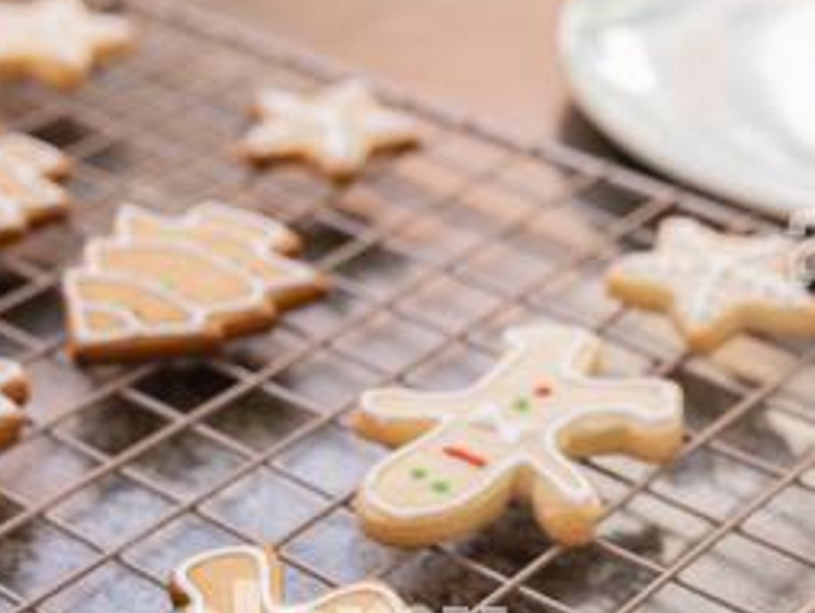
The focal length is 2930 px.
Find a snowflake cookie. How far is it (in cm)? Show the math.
Pixel: (325, 129)
Edge pixels: (251, 129), (418, 133)
Apparent span = √((418 - 251)² + (133 - 129)²) = 167 px
Real span ≈ 4.7 cm
Distance = focal length · real span / apparent span = 2930 · 4.7 / 167 = 82.5 cm
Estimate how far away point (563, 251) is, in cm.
79.8
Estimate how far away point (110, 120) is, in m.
0.867
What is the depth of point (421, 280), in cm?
77.9
